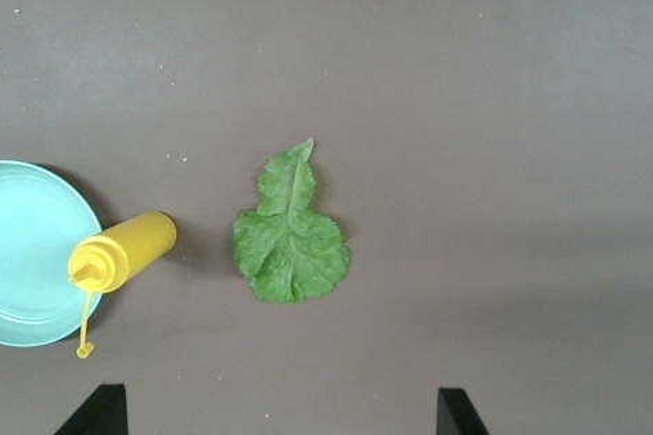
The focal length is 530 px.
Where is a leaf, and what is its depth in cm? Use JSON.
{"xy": [293, 253], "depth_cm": 54.7}
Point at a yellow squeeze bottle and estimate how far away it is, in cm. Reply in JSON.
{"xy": [107, 259], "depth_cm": 40.8}
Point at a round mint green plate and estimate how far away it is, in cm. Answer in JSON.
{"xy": [4, 226], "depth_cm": 56.1}
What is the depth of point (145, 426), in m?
0.596
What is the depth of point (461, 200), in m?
0.540
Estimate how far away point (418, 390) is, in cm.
57.4
